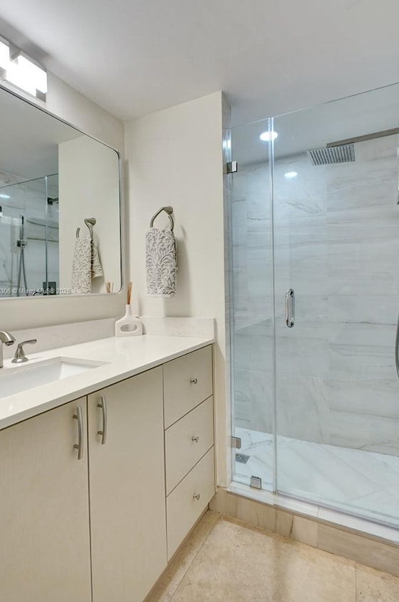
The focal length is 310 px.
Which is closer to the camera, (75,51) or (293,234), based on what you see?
(75,51)

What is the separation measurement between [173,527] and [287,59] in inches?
81.9

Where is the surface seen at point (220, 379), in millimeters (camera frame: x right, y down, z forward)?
(114, 420, 1665)

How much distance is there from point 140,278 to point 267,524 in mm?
1471

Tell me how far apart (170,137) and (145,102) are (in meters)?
0.22

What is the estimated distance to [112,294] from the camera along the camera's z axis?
6.02 feet

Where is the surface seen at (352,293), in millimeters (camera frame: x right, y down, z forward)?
(938, -46, 1853)

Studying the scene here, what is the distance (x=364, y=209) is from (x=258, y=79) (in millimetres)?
928

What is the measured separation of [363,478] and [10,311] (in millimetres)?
1953

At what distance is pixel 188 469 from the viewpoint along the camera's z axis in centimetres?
139

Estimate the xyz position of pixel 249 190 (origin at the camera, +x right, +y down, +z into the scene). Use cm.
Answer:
(29, -65, 175)

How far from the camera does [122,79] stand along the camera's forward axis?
58.6 inches

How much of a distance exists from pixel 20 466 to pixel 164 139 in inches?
67.3

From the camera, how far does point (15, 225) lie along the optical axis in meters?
1.29

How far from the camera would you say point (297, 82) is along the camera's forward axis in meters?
1.52

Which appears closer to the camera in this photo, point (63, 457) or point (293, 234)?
point (63, 457)

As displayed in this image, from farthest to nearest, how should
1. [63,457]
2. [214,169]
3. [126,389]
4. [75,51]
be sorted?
[214,169], [75,51], [126,389], [63,457]

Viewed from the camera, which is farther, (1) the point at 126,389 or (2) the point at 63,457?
(1) the point at 126,389

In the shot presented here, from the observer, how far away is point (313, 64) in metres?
1.39

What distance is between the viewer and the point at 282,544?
1438 millimetres

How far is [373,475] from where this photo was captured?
168 cm

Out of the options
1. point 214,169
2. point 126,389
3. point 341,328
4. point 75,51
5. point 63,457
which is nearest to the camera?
point 63,457

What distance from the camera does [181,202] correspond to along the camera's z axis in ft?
5.68
